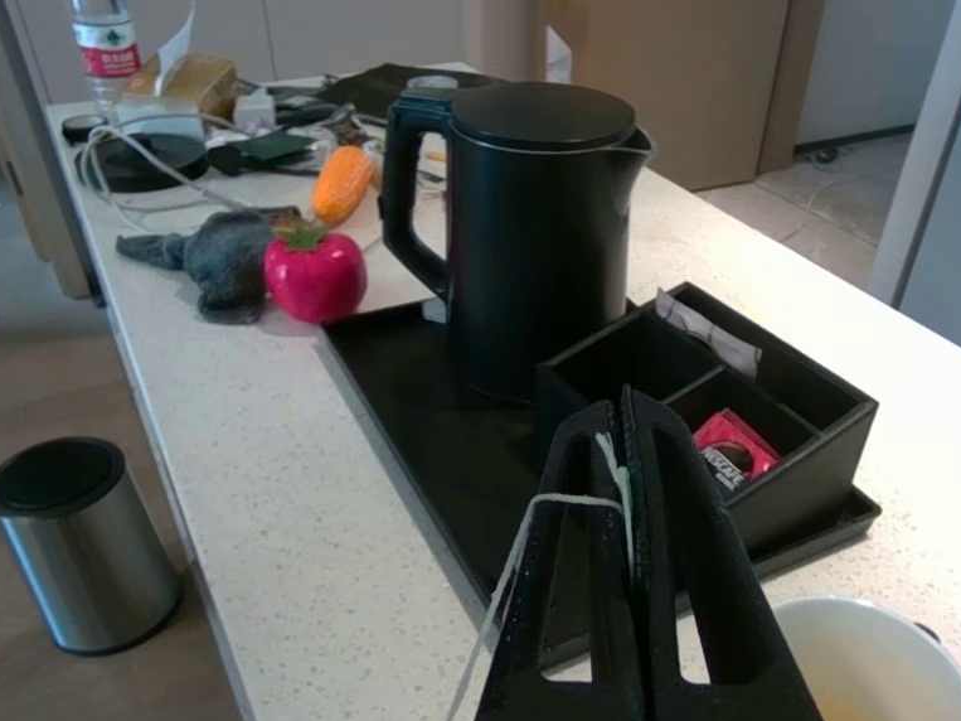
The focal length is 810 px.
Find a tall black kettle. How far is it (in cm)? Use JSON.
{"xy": [547, 140], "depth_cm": 48.4}
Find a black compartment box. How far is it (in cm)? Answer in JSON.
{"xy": [810, 414], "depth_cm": 46.9}
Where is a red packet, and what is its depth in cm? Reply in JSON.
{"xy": [737, 455], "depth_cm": 46.6}
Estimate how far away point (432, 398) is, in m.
0.590
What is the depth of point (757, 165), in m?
3.166
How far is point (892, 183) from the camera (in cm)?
313.5
